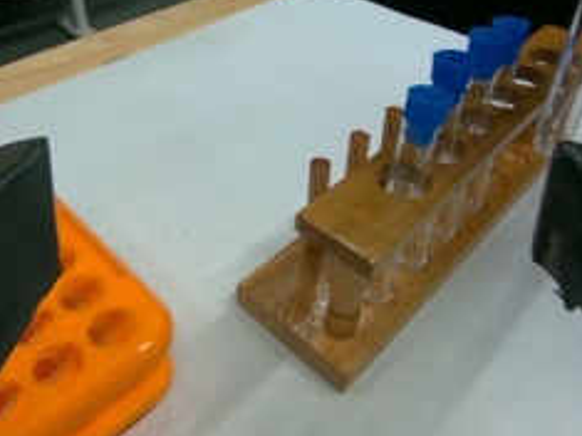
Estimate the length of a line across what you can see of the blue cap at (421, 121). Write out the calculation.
Actual span ≈ 2.1 cm
Edge pixels: (415, 141), (433, 87)
Span in pixels = √((433 − 415)² + (141 − 87)²) = 57 px
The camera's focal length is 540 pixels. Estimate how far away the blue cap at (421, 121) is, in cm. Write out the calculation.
Depth = focal length × actual span ÷ span in pixels = 540 × 2.1 ÷ 57 = 19.9 cm
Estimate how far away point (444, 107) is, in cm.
19.8
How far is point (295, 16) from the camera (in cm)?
55.3
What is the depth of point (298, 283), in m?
0.26
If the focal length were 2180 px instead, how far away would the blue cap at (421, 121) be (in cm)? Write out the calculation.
Depth = focal length × actual span ÷ span in pixels = 2180 × 2.1 ÷ 57 = 80.3 cm
